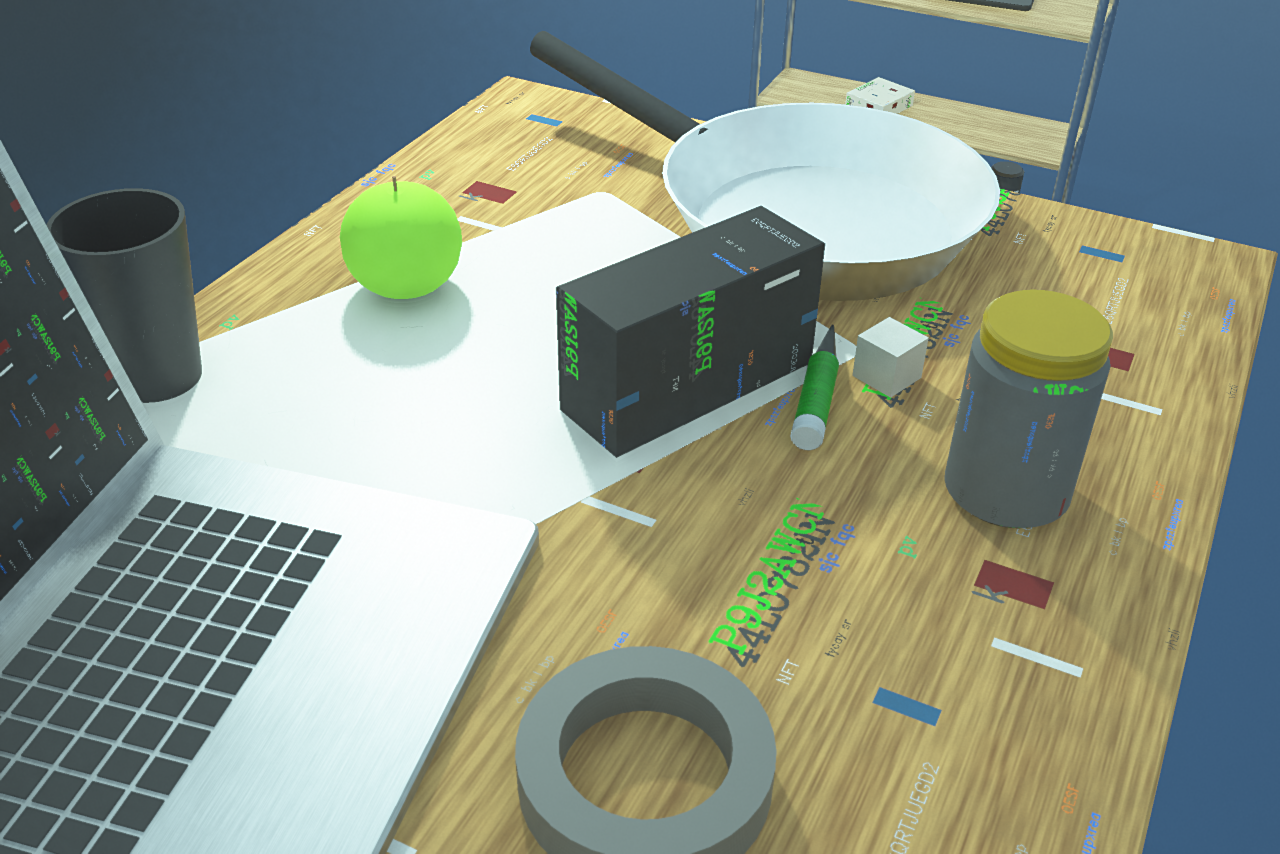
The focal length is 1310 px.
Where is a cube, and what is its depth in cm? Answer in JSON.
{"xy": [890, 356], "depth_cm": 79.2}
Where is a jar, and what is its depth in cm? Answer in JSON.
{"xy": [1028, 407], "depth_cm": 65.8}
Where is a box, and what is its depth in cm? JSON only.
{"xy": [686, 327], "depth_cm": 73.6}
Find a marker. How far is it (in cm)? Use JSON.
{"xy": [816, 395], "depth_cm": 77.6}
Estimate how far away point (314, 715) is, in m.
0.594
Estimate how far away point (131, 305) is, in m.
0.741
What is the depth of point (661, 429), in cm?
76.9
